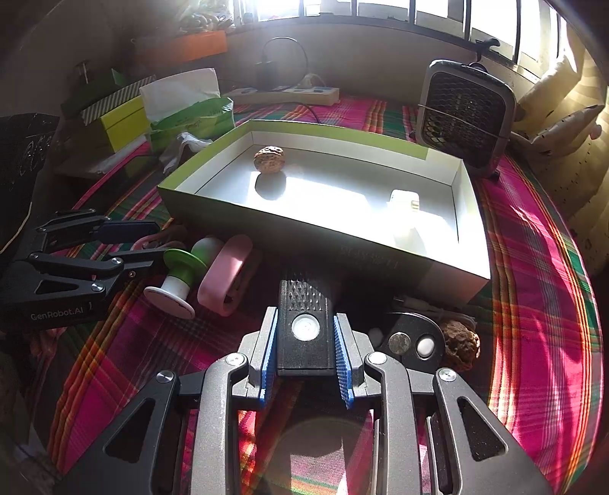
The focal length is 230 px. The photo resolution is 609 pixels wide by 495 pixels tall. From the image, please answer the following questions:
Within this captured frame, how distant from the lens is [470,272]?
9.9 centimetres

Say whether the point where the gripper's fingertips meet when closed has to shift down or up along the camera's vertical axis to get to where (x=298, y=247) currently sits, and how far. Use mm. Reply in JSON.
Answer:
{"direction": "up", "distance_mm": 41}

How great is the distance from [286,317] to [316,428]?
0.193 feet

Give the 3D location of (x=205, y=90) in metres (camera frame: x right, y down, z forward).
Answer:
(-0.149, -0.254, 0.271)

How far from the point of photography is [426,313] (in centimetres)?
10.9

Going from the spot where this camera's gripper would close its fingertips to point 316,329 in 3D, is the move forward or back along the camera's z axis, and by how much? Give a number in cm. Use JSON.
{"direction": "back", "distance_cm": 2.5}

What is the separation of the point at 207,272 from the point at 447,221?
0.617 ft

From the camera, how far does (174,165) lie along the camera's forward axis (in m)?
0.23

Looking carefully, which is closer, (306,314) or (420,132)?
(306,314)

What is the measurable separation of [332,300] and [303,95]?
0.42m

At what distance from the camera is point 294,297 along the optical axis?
11.5cm

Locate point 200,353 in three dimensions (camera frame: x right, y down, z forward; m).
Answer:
(-0.059, 0.056, 0.117)

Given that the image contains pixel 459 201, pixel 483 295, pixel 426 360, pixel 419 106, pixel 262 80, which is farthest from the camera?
pixel 262 80

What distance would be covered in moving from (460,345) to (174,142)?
35.4cm

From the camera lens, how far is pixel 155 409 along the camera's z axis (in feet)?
0.16

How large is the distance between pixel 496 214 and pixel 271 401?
0.854ft

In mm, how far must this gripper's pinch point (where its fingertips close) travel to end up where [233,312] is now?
42

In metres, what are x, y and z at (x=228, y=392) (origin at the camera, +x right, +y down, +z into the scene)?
(-0.024, 0.043, 0.063)

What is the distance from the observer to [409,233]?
163 mm

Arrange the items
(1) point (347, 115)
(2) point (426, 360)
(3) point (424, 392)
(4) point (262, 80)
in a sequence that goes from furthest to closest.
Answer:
(4) point (262, 80), (1) point (347, 115), (2) point (426, 360), (3) point (424, 392)

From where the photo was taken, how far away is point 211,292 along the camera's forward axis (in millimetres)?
120

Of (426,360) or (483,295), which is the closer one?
(426,360)

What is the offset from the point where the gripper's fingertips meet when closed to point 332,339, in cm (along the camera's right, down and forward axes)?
(1.3, 0.2, -2.7)

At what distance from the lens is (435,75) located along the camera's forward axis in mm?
172

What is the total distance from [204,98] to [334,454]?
0.42m

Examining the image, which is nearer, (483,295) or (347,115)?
(483,295)

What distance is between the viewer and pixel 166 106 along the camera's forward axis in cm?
25.4
